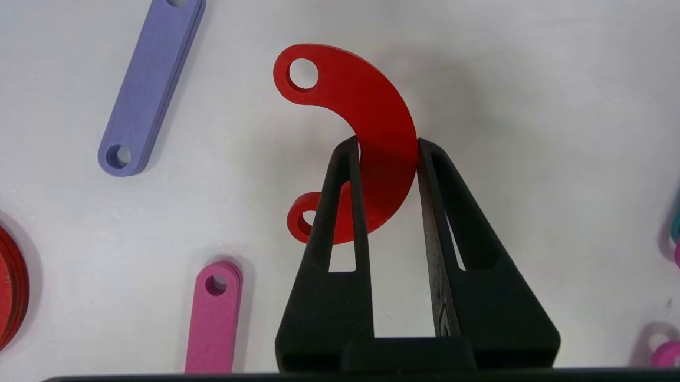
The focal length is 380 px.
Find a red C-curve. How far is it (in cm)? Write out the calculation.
Location: (365, 111)
Edges: (308, 44), (405, 197)
Apparent size = √((405 - 308)² + (197 - 44)²) = 181 px
True size ≈ 5.9 cm
Distance = focal length · true size / apparent size = 380 · 5.9 / 181 = 12.4 cm
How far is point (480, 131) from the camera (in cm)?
16.9
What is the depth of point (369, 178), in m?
0.128
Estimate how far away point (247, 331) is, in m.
0.166
